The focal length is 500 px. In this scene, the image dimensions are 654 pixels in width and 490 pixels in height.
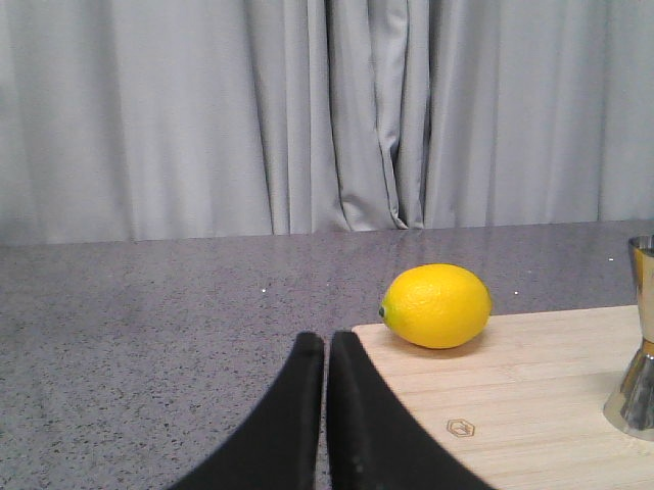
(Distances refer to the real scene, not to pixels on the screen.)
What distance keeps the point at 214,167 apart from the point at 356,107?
215mm

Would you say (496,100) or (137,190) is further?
(496,100)

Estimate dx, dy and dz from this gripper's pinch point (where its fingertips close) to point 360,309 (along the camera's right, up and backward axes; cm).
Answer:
(3.3, -5.3, -39.2)

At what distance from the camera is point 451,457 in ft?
0.228

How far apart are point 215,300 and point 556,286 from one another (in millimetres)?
376

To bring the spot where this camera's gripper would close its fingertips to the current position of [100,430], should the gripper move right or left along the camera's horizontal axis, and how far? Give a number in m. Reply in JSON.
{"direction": "left", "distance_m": 0.150}

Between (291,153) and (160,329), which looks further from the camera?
(291,153)

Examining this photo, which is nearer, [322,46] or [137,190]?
[322,46]

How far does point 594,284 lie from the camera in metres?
0.574

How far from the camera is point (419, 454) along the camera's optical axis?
0.069 metres

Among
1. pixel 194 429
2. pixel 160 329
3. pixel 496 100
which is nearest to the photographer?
pixel 194 429

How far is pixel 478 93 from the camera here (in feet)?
2.471

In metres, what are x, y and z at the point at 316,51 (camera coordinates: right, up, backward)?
(-0.015, 0.227, -0.665)

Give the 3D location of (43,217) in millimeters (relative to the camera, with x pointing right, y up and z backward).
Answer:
(-385, 9, -689)

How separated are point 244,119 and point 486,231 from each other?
397 mm

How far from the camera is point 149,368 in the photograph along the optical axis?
16.09 inches

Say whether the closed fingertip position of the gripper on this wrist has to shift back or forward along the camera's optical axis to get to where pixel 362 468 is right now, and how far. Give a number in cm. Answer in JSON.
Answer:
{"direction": "back", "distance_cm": 5.1}

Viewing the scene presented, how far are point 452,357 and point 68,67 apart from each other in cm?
57.3

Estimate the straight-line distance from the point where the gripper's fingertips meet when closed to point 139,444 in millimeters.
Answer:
264

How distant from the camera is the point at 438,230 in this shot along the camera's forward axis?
77.1 cm

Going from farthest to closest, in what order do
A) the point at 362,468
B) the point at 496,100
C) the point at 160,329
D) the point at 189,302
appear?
the point at 496,100, the point at 189,302, the point at 160,329, the point at 362,468

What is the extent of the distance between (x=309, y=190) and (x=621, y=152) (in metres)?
0.509

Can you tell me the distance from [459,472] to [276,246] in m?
0.635

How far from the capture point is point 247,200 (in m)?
0.728

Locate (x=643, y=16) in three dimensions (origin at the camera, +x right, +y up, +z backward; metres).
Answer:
(0.474, 0.312, -0.762)

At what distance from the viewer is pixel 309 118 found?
0.696 meters

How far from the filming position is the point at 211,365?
410 millimetres
